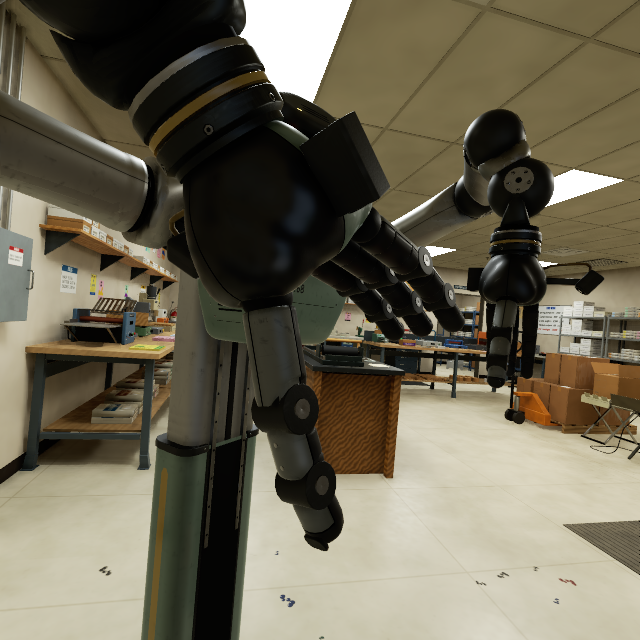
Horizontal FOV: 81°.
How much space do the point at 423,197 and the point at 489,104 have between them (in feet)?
6.36

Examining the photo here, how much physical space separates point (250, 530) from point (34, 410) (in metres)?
1.76

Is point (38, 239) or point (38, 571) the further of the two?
point (38, 239)

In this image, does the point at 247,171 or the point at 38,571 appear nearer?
the point at 247,171

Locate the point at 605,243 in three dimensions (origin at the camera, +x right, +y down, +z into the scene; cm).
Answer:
(447.6, -119.9, 587.2)

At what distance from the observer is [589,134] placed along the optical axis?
110.66 inches

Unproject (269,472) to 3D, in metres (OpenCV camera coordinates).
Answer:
(-0.389, 1.174, 2.883)

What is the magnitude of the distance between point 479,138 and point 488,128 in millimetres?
14

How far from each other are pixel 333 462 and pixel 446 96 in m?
2.75

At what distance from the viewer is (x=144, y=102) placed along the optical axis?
0.443ft

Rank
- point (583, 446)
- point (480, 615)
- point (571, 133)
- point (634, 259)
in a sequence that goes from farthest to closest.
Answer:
point (634, 259) > point (583, 446) > point (571, 133) > point (480, 615)

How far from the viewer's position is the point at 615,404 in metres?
3.94

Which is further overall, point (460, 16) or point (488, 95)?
point (488, 95)

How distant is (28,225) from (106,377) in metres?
2.15

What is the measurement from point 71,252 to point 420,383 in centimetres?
675.3

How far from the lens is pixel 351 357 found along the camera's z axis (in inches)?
115.24

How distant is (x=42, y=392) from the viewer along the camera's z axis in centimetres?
262.3

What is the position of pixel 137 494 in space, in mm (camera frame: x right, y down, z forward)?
(-1162, 1111, 2385)

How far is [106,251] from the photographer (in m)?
3.58

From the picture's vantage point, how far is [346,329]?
8888mm

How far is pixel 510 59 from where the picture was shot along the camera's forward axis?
2.11 metres

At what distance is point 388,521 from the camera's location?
231.5cm

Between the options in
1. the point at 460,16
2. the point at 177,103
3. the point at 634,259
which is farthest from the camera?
the point at 634,259
